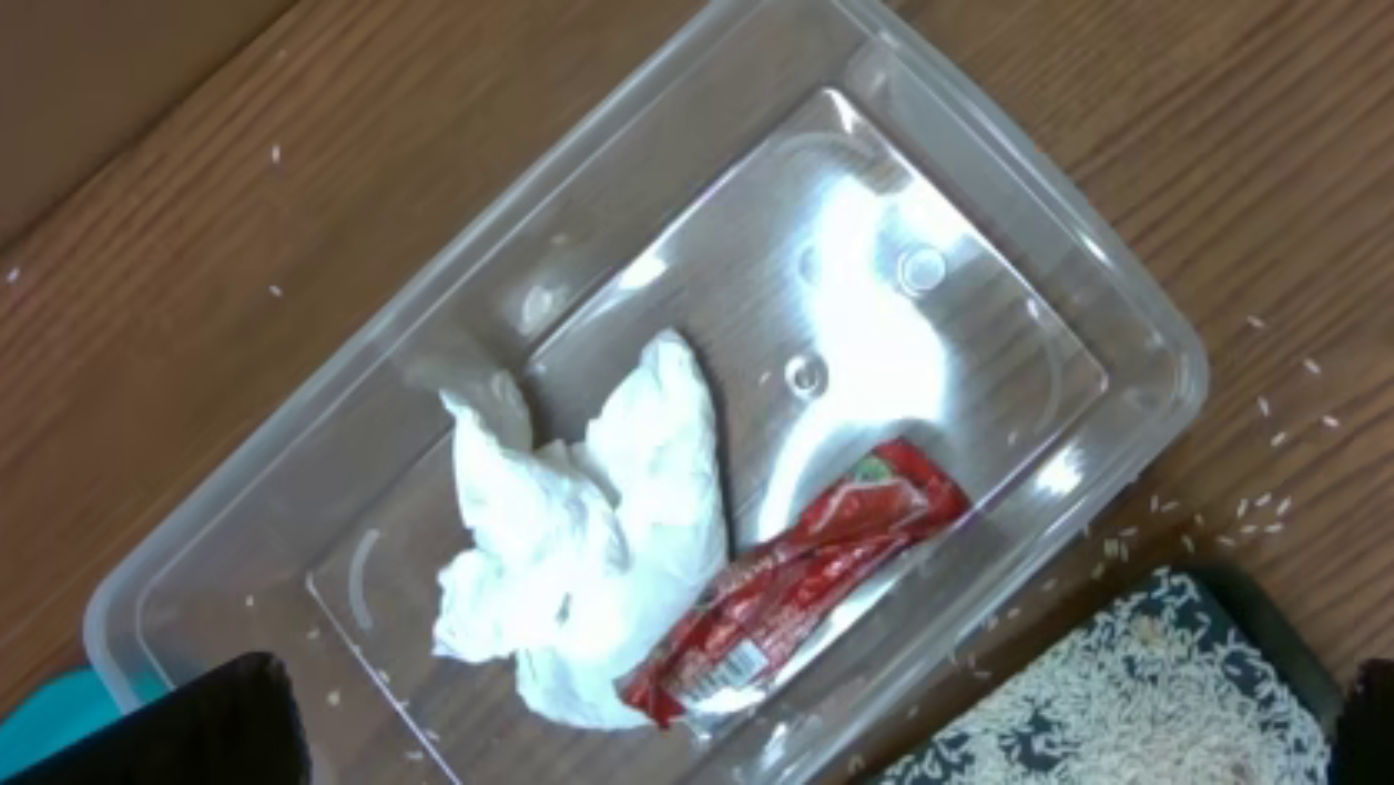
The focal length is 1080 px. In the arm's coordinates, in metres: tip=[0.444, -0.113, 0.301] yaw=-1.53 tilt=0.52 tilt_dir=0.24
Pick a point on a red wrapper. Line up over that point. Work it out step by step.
Red wrapper: pixel (893, 503)
Where the gripper would land: (906, 484)
Offset right in the image ≈ -0.004 m
Offset up in the image ≈ -0.007 m
Image right, in the arm's axes = (cos(yaw), sin(yaw)) = (cos(-1.53), sin(-1.53)) = (0.041, -0.999)
Image up, in the arm's axes = (-sin(yaw), cos(yaw)) = (0.999, 0.041)
Move = offset right × image right + offset up × image up = -0.004 × (0.041, -0.999) + (-0.007) × (0.999, 0.041) = (-0.007, 0.004) m
Target = tip + move = (0.444, -0.113) + (-0.007, 0.004) = (0.437, -0.109) m
Length of the move = √((-0.007)² + 0.004²) = 0.008 m
Lined up before moving (within 0.02 m)? 0.008 < 0.02, so yes
